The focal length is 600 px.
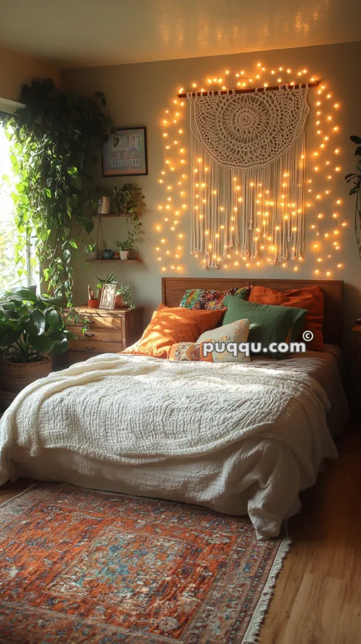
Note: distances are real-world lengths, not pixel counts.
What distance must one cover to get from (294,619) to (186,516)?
869mm

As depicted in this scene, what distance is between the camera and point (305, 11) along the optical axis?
11.9 ft

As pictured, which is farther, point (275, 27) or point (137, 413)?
point (275, 27)

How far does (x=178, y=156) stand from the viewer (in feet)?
15.8

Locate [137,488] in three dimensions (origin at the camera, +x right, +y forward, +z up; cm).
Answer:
(-22, 306, -84)

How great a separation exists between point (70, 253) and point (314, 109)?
2.18 metres

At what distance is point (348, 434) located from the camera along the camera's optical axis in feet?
13.6

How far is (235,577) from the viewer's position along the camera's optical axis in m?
2.38

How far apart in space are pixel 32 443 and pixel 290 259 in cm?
243

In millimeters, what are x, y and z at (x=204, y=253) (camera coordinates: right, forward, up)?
(194, 4844, 552)

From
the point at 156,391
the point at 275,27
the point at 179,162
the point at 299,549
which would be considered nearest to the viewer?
the point at 299,549

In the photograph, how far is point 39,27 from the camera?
3.92 meters

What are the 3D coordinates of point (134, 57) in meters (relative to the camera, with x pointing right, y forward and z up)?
(-0.35, 4.62, 2.02)

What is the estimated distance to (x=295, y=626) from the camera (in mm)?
2086

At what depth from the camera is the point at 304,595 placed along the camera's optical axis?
2.27 metres

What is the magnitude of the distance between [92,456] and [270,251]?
230 centimetres

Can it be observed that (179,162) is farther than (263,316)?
Yes

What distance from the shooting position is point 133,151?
491 centimetres

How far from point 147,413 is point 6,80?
2846 millimetres

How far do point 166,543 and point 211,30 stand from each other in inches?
126

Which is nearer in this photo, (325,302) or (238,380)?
(238,380)

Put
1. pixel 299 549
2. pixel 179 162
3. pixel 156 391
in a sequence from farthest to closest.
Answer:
pixel 179 162
pixel 156 391
pixel 299 549

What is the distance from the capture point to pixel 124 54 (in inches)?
179
